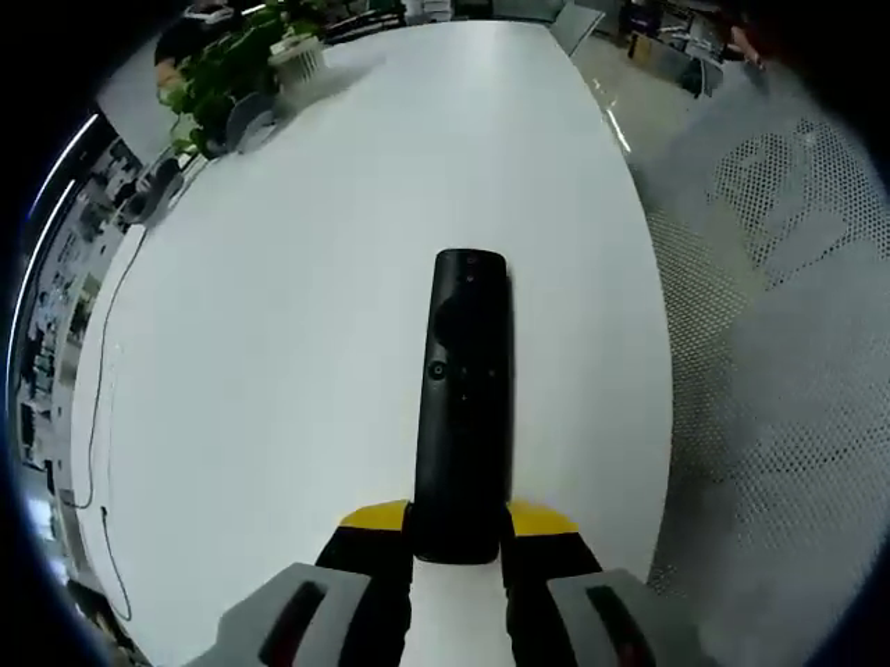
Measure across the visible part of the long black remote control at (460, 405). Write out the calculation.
True size ≈ 3.8 cm
Endpoints: (421, 402), (511, 411)
Size in pixels = √((511 - 421)² + (411 - 402)²) = 90 px
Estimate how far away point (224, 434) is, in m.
0.15
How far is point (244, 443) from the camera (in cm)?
14.5
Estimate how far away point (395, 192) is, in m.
0.19
